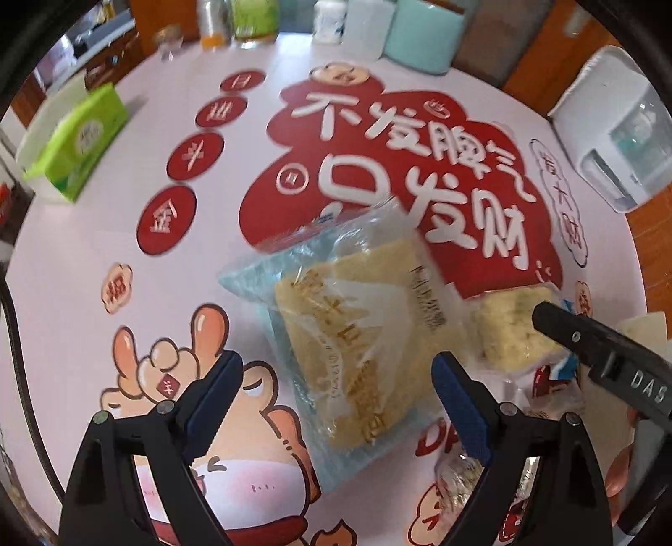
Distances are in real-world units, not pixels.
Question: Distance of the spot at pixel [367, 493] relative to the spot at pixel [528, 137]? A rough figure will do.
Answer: 47 centimetres.

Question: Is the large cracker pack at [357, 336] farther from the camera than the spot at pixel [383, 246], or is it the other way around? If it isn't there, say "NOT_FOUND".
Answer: The spot at pixel [383, 246].

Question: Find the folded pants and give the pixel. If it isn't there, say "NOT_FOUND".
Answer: NOT_FOUND

